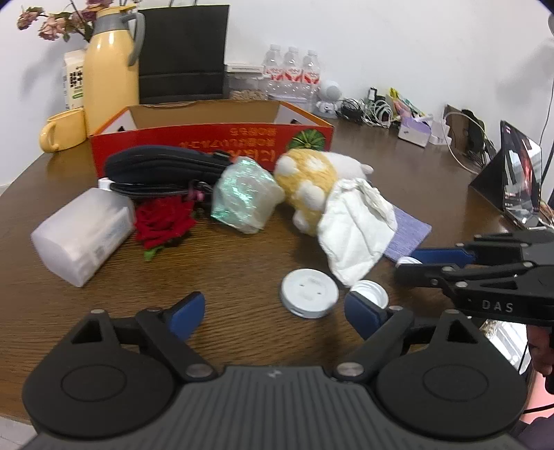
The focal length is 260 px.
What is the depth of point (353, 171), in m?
0.28
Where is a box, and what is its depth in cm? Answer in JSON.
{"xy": [258, 130], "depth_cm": 31.0}
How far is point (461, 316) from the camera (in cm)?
7.8
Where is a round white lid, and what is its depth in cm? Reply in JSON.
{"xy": [308, 293], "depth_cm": 17.8}
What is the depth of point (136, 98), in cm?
48.0
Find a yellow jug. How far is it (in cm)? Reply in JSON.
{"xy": [110, 68], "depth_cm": 37.8}
